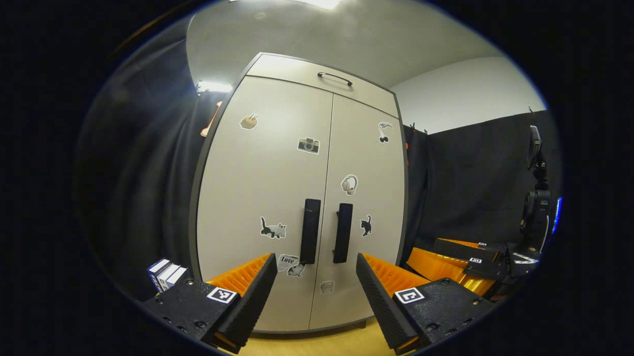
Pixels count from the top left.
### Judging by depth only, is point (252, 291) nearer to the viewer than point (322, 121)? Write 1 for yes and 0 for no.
1

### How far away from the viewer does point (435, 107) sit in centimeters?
It's about 112.3 cm away.

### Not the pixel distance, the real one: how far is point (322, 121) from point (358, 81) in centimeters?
Roughly 27.0 cm.

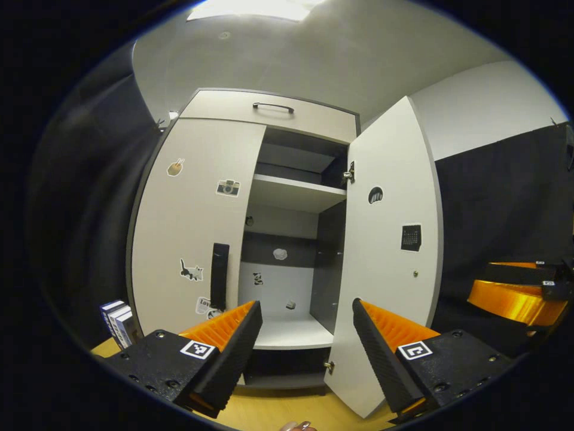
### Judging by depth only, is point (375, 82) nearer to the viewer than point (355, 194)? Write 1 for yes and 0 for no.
0

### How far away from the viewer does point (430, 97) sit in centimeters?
It's about 99.3 cm away.

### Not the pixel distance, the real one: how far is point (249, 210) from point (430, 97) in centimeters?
Roughly 180.4 cm.

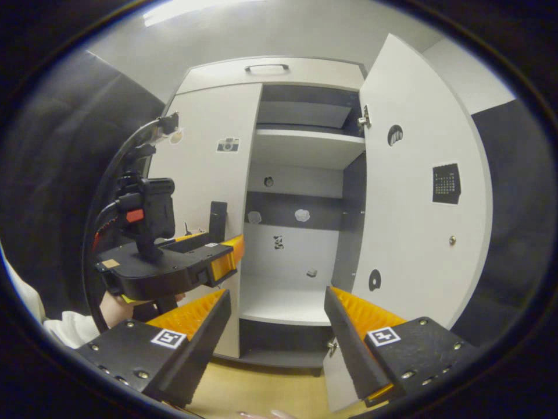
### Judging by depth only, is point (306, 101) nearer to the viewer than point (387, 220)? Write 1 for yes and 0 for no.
0

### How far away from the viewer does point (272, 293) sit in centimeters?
It's about 51.9 cm away.

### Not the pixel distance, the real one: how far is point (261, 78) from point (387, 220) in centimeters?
Roughly 44.6 cm.

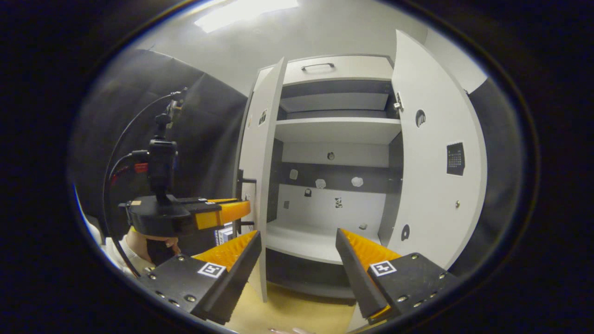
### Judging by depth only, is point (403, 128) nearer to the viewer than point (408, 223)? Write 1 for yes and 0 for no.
0

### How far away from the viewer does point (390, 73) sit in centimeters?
It's about 29.0 cm away.

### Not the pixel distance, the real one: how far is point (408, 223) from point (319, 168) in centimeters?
Roughly 50.6 cm.

